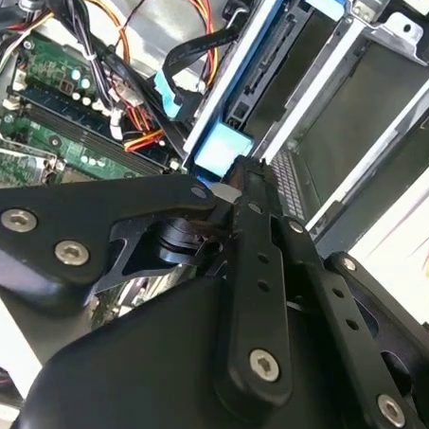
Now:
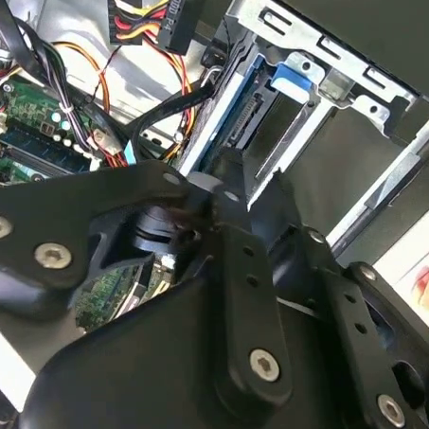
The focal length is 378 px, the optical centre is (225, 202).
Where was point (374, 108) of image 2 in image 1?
[407, 27]
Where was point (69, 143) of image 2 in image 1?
[88, 101]
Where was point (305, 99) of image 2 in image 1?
[339, 16]
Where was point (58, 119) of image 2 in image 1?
[77, 77]
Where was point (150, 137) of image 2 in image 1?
hidden
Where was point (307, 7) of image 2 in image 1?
out of view
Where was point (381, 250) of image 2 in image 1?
[411, 178]
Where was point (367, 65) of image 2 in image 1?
out of view
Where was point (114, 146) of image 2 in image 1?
[135, 98]
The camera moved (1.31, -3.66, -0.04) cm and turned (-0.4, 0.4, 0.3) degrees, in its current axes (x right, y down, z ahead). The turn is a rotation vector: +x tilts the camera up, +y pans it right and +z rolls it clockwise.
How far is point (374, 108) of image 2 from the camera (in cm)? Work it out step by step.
Same point in image 1: (407, 27)
Lens distortion: small
With the camera's turn undone = (407, 27) rotated by (0.4, -0.4, -0.3) degrees = (403, 23)
Parallax in y = 23 - 108 = -85 px
Pixels from centre = 23 - 202 = -179 px
Depth = (focal length · move down - pixels from centre · move ahead) / parallax = (378 · (-3.66) - (-179) · (-0.04)) / (-85) = (-1383.48 - 7.16) / (-85) = -1390.64 / (-85) = 16.4 cm
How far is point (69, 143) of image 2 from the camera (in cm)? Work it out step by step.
Same point in image 1: (88, 101)
Lens distortion: small
With the camera's turn undone = (88, 101) rotated by (0.4, -0.4, -0.3) degrees = (84, 99)
Parallax in y = 99 - 143 = -44 px
Pixels from centre = 99 - 202 = -103 px
Depth = (focal length · move down - pixels from centre · move ahead) / parallax = (378 · (-3.66) - (-103) · (-0.04)) / (-44) = (-1383.48 - 4.12) / (-44) = -1387.6 / (-44) = 31.5 cm
